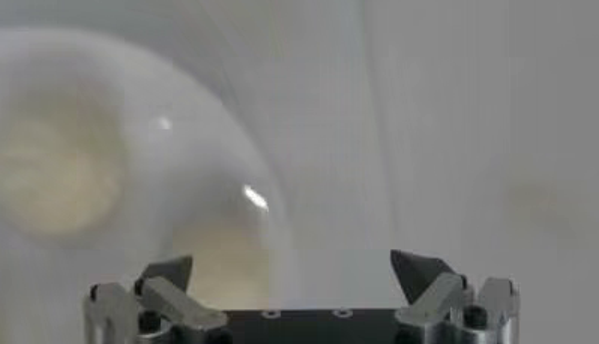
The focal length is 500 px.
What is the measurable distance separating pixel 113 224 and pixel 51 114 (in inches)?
3.02

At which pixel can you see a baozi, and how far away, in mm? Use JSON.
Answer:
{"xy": [51, 165], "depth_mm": 284}

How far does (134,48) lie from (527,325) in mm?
391

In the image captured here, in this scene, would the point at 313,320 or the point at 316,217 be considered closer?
the point at 313,320

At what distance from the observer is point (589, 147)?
40.4 cm

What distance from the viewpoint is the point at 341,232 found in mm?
460

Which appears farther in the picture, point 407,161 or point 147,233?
point 407,161

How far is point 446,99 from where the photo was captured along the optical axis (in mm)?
485

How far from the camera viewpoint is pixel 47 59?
0.28m

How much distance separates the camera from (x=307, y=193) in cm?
43.6

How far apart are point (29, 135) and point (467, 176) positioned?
1.215ft

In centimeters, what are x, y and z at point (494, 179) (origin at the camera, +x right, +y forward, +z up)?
(17.5, 45.6, -0.6)

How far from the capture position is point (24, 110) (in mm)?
274

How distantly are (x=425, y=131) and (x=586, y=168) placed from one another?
0.15 meters

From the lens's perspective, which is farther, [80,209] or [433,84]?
[433,84]

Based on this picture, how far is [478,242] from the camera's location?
46.7 cm

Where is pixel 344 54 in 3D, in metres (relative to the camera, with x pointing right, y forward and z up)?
(0.045, 0.503, 0.120)

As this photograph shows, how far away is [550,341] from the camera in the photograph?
1.403ft
